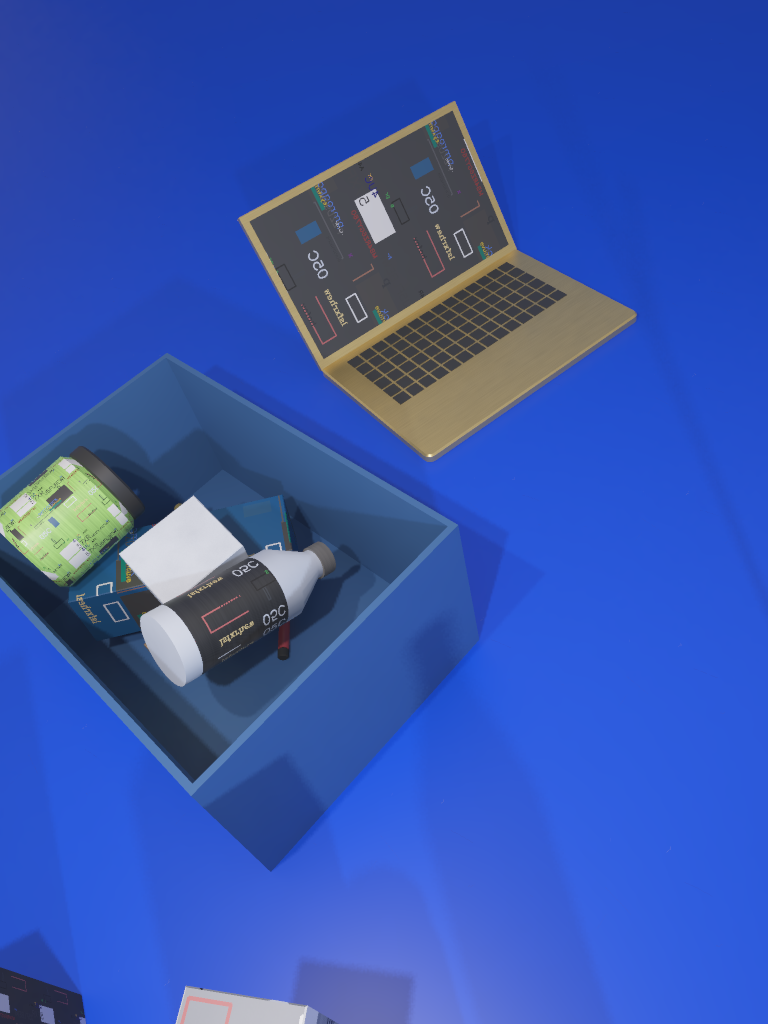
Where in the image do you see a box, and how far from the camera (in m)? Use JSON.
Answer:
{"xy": [183, 551], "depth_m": 0.655}

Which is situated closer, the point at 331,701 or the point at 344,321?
the point at 331,701

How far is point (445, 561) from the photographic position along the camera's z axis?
599 mm

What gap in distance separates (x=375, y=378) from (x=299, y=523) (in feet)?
0.72

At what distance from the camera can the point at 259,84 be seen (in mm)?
1605

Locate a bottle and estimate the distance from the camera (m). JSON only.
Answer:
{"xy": [232, 610], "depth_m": 0.609}

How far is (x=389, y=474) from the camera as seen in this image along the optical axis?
0.86 meters

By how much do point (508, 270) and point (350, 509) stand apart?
0.49 m

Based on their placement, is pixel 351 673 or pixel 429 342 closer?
pixel 351 673

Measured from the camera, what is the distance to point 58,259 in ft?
4.28

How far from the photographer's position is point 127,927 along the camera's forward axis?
2.020ft

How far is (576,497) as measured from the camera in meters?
0.80

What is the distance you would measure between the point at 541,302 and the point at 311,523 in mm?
417

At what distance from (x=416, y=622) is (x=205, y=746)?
0.24 meters

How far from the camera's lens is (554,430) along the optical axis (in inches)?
33.89

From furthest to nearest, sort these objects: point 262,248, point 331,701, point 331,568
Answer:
point 262,248, point 331,568, point 331,701

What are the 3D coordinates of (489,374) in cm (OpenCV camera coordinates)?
(12.2, -15.9, 91.8)

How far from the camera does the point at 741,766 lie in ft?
1.99

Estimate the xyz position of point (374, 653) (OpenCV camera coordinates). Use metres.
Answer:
(-0.007, 0.104, 0.583)
